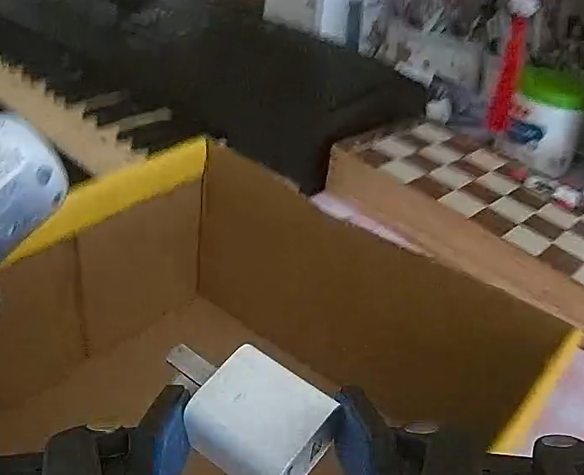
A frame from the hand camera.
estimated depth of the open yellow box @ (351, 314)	35.0cm
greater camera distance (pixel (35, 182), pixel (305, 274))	pixel (305, 274)
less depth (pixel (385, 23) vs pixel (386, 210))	pixel (386, 210)
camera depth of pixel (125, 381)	35.9cm
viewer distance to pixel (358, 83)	64.9cm
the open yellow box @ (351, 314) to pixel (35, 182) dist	22.1cm
